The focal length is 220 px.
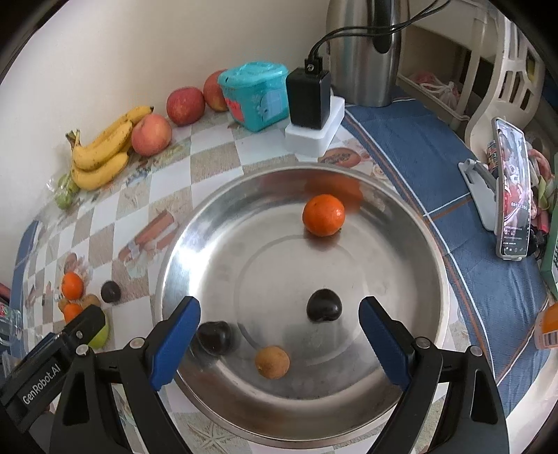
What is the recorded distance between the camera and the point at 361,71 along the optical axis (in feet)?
0.80

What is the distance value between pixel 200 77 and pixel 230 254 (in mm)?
374

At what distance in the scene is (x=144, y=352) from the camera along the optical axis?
0.203 ft

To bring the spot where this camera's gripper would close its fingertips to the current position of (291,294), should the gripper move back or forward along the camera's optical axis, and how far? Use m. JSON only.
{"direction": "forward", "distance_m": 0.045}

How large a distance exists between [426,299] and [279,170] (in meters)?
0.17

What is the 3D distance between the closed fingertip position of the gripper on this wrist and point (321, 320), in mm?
43

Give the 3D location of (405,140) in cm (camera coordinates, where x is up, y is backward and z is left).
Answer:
(14.0, -23.8, -17.8)

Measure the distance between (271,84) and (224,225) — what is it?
186 millimetres

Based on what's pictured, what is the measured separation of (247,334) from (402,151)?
277mm

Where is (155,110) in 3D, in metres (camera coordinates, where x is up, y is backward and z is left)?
(0.273, -0.336, 0.258)

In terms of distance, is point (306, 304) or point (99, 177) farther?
point (99, 177)

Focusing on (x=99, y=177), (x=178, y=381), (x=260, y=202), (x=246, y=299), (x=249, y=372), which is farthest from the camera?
(x=99, y=177)

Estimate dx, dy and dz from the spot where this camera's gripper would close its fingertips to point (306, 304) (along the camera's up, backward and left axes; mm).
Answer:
(-15, -39, -22)

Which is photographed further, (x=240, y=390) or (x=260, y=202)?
(x=260, y=202)

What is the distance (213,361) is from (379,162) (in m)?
0.27

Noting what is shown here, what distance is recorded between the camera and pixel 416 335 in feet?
0.42

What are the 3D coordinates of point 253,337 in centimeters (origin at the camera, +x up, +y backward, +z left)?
(-7.9, -16.1, 2.0)

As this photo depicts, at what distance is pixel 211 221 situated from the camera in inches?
7.51

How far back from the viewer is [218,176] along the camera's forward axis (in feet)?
0.79

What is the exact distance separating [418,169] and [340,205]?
0.14m

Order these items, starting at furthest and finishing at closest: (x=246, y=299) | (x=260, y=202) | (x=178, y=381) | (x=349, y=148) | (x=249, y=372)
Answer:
(x=349, y=148) → (x=260, y=202) → (x=246, y=299) → (x=249, y=372) → (x=178, y=381)

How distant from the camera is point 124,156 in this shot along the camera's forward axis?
0.28 metres

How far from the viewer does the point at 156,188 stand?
0.826 feet

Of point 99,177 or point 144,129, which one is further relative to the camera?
point 99,177

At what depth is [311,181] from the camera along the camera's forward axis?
0.637 feet

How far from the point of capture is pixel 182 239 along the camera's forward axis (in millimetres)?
175

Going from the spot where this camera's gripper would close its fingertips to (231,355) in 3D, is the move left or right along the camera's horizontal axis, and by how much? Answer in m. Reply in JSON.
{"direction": "left", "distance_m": 0.039}
